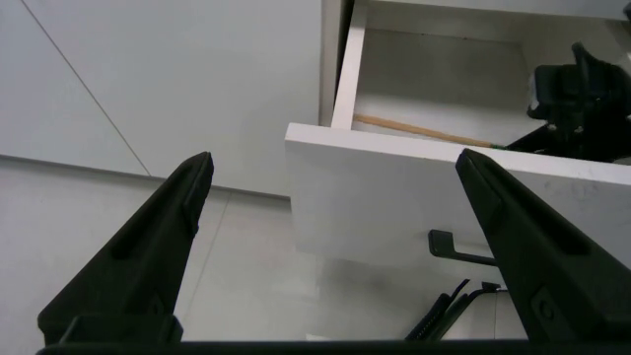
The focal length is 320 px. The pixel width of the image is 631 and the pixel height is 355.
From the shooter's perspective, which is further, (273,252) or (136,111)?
(273,252)

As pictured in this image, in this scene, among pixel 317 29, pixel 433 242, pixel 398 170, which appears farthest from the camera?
pixel 317 29

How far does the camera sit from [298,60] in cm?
40.2

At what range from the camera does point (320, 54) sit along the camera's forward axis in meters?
0.392

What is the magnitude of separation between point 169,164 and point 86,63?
21.6 centimetres

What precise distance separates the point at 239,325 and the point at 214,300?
0.246ft

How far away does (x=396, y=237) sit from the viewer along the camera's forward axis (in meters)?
0.307

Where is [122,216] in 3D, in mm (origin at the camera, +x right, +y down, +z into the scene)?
(-464, 88, 780)

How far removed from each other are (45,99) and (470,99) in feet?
2.282

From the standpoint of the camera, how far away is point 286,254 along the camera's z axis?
0.695 m

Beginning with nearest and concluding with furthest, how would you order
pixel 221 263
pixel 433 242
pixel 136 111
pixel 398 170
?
pixel 398 170 < pixel 433 242 < pixel 136 111 < pixel 221 263

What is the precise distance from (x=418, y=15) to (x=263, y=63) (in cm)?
32.7

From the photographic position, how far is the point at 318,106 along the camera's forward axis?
45.3cm

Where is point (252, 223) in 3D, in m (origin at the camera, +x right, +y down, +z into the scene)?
(-0.138, 0.098, 0.737)

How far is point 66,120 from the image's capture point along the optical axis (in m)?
0.570

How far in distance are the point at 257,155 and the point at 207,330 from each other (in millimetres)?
357

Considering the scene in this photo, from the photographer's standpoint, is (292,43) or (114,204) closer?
(292,43)

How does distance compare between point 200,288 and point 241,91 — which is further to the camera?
point 200,288

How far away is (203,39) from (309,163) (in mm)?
271

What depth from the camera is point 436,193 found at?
237 mm

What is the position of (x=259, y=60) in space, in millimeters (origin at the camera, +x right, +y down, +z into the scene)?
(-68, -153, 410)

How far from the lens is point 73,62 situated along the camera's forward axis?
464 millimetres

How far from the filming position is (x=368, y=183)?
239mm
